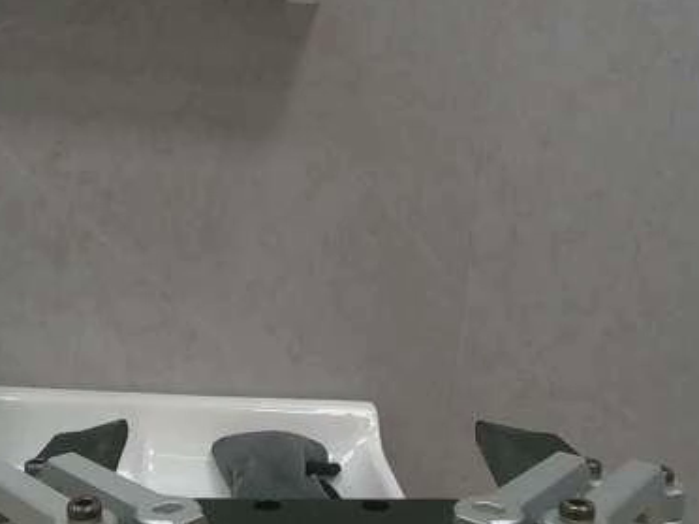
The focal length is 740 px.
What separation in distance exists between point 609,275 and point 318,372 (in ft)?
0.982

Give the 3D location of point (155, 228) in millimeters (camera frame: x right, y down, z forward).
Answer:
(-175, -30, 644)

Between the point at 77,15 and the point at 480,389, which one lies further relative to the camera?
the point at 480,389

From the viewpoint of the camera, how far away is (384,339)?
71.6 centimetres

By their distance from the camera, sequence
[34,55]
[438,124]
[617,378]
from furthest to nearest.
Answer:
[617,378]
[438,124]
[34,55]

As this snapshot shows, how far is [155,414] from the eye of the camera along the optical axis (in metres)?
0.656

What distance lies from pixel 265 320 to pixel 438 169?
0.212 metres

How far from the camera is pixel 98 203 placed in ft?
2.064

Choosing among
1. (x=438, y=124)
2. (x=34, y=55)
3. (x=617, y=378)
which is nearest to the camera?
(x=34, y=55)

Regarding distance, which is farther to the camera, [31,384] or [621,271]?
[621,271]

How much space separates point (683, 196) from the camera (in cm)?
74.1

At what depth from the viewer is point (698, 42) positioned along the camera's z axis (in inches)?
28.03

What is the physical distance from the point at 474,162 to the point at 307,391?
0.268 metres

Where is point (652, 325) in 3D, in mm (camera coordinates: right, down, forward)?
(299, 64, 764)

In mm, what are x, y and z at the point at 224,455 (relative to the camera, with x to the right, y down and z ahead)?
(-109, 169, 631)

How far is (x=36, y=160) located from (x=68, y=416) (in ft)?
0.759

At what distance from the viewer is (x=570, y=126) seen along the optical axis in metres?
0.705

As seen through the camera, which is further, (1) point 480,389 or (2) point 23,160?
(1) point 480,389

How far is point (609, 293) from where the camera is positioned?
2.457ft

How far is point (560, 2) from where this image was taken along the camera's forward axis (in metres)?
0.679

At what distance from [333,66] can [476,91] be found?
13.3 cm

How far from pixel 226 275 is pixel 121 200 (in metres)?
0.117

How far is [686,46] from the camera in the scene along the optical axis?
2.330 feet
